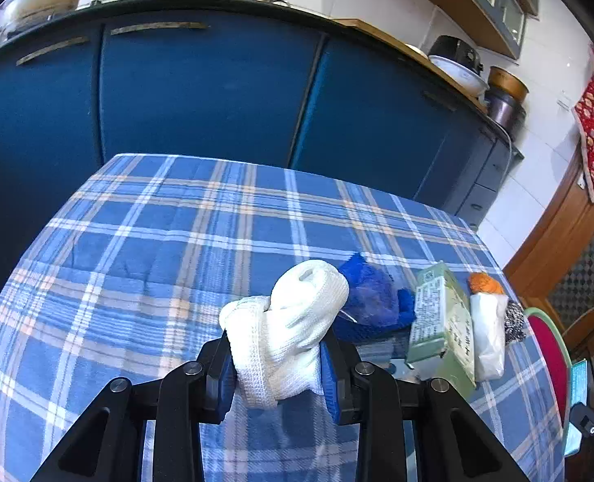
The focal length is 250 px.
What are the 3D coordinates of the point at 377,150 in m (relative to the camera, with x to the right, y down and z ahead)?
(0.201, -0.226, 0.576)

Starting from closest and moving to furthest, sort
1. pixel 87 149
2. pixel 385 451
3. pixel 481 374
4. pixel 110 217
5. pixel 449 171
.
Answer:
pixel 385 451
pixel 481 374
pixel 110 217
pixel 87 149
pixel 449 171

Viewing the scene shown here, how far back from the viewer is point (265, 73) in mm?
367

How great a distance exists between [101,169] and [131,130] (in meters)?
0.15

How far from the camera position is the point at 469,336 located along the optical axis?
14.6 cm

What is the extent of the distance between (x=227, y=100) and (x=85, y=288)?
37.8cm

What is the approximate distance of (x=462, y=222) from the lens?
0.37 metres

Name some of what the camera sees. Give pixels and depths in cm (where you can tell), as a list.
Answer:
- blue cloth (373, 298): 14.4 cm
- plaid tablecloth (144, 262): 15.8 cm
- green box (442, 319): 13.2 cm
- steel scourer (513, 323)
- crumpled white cloth (287, 326): 8.6 cm
- white bag (487, 335): 14.3 cm

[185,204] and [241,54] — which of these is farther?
[241,54]

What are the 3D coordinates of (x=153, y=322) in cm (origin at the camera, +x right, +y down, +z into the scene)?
(-8.5, 4.8, 12.7)

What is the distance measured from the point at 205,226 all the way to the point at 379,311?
15.0cm

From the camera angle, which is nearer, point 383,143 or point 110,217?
point 110,217

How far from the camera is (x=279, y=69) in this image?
37.0 centimetres

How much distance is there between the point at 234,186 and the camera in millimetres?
260

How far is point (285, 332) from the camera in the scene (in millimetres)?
86

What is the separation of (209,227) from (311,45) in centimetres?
38.8

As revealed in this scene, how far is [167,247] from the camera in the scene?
6.87 inches

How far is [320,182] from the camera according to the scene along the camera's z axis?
31.3 centimetres
